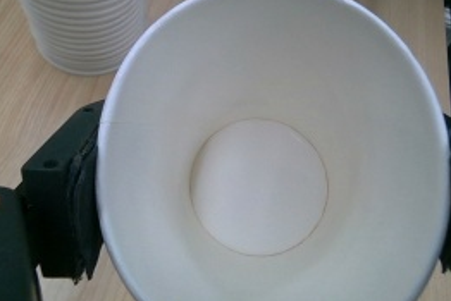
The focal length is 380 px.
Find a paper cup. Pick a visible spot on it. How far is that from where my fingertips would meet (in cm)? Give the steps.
Where the fingertips would meet: at (247, 142), depth ~ 11.4 cm
Paper cup: at (272, 160), depth ~ 12.1 cm
Forward = object depth - fingertip depth = 12.1 - 11.4 = 0.7 cm
Right of the fingertips ~ 0.9 cm
Down from the fingertips ~ 0.7 cm
Total distance = sqrt(forward**2 + right**2 + down**2) = sqrt(0.7**2 + 0.9**2 + 0.7**2) = 1.3 cm
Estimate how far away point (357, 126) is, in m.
0.094
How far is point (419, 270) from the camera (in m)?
0.071
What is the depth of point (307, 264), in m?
0.093
